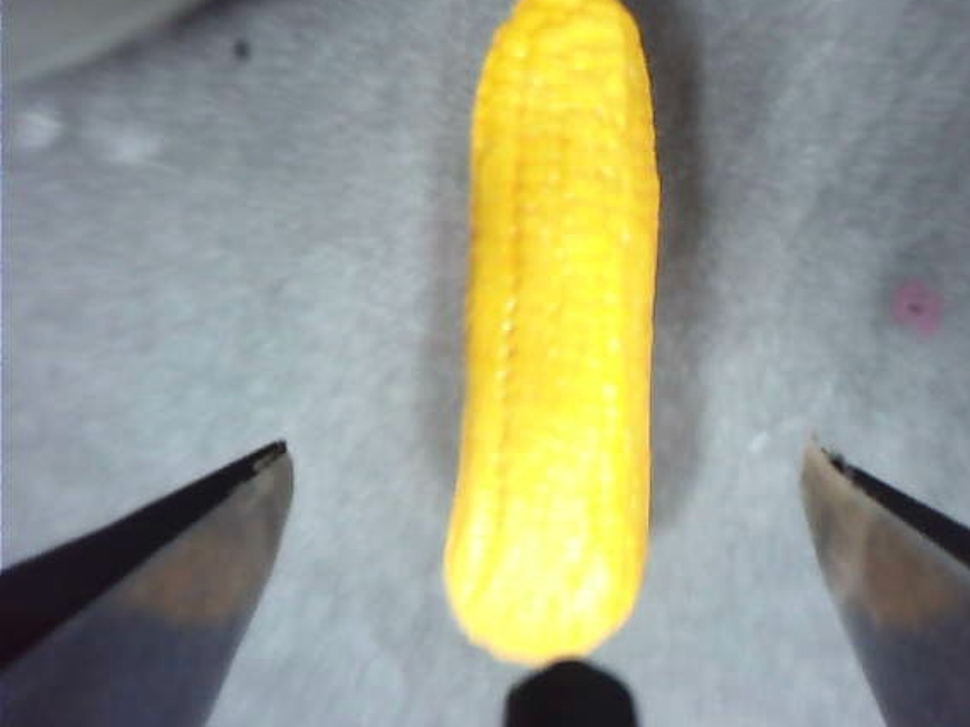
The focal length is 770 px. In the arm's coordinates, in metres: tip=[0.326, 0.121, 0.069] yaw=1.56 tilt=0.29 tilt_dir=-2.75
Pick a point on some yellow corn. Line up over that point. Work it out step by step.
Yellow corn: pixel (544, 551)
Where the gripper would land: (576, 469)
Offset right in the picture ≈ -0.005 m
Offset up in the picture ≈ -0.015 m
Picture right, in the arm's axes = (cos(yaw), sin(yaw)) = (cos(1.56), sin(1.56)) = (0.011, 1.000)
Picture up, in the arm's axes = (-sin(yaw), cos(yaw)) = (-1.000, 0.011)
Move = offset right × picture right + offset up × picture up = -0.005 × (0.011, 1.000) + (-0.015) × (-1.000, 0.011) = (0.015, -0.005) m
New position = tip + move = (0.326, 0.121) + (0.015, -0.005) = (0.341, 0.116) m
Length of the move = √(0.015² + (-0.005)²) = 0.016 m
Lined up to begin with (within 0.02 m)? 0.016 < 0.02, so yes
